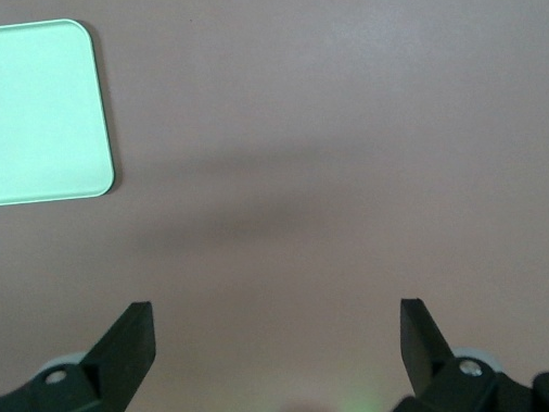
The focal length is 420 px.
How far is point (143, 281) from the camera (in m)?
0.680
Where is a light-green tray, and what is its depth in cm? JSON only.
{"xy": [32, 132], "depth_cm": 63.8}
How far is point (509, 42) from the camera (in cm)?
59.9
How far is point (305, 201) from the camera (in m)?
0.648
